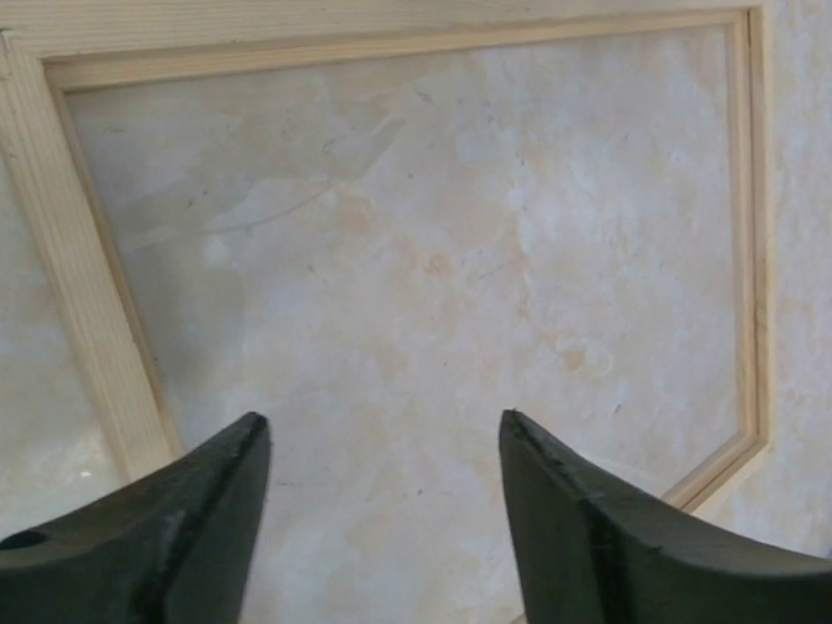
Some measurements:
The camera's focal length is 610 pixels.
Distance of the pane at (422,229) from the gripper fingertips?
The gap is 5.3 inches.
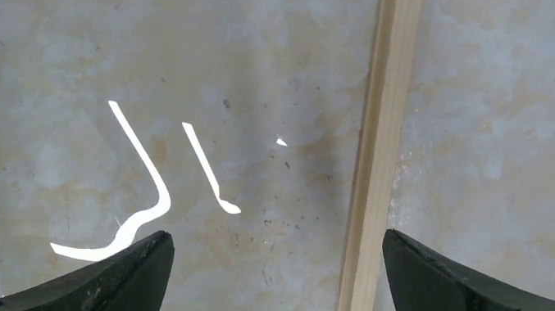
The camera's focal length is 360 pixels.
Distance of the pane at (515,198) from the gripper fingertips?
The gap is 6.9 inches.
